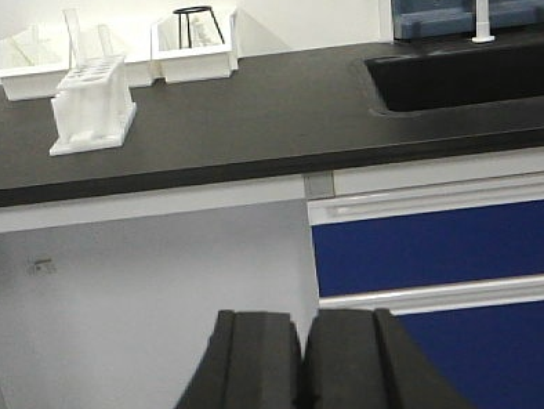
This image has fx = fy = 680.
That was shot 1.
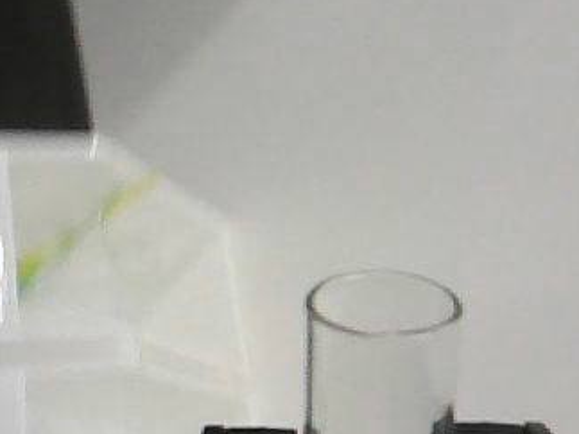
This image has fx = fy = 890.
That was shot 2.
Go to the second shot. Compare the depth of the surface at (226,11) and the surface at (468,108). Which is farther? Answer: The surface at (226,11), by depth.
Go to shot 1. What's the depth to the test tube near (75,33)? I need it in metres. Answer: That's 1.38 m.
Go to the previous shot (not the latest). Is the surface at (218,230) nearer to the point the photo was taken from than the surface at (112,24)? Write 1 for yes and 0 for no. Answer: 1
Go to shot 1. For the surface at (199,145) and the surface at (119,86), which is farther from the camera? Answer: I think the surface at (119,86).
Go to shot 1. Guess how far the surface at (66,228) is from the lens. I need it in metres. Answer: 1.33 m, roughly.
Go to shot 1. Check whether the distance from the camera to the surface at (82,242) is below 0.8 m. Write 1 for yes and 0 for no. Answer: 0
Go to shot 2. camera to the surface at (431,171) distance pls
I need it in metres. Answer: It's about 0.67 m away.
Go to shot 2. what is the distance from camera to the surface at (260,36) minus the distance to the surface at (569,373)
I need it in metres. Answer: The surface at (260,36) is 0.18 m farther back.
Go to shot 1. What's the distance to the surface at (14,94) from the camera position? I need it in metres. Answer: It's 1.40 m away.
